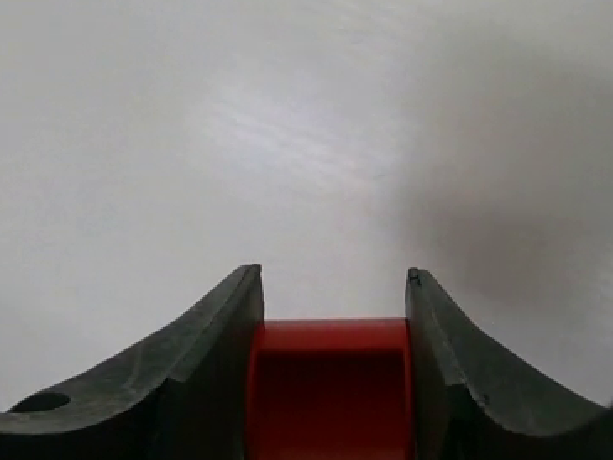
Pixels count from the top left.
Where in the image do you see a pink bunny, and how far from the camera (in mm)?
Pink bunny not visible.
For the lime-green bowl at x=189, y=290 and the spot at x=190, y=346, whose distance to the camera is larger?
Lime-green bowl not found.
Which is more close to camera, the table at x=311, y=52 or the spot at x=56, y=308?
The table at x=311, y=52.
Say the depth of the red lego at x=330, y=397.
127 mm.
